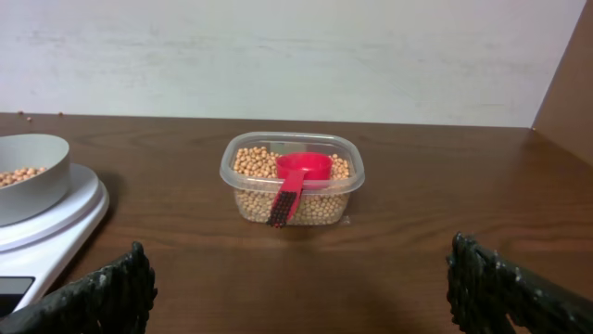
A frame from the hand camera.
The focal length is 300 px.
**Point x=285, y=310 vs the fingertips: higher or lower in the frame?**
lower

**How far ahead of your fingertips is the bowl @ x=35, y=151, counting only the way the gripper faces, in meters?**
0.240

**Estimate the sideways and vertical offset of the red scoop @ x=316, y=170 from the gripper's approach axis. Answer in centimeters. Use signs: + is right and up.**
(2.4, -7.2)

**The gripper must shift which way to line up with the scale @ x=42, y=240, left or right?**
left

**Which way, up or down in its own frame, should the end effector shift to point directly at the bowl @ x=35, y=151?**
down

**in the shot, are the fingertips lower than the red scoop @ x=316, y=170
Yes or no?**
yes

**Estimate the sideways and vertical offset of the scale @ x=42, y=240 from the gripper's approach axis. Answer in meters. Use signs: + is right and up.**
(-0.242, -0.113)

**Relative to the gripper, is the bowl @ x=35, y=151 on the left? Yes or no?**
yes

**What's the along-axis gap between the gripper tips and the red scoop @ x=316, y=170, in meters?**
0.229

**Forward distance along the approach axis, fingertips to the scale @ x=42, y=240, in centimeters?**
15.6

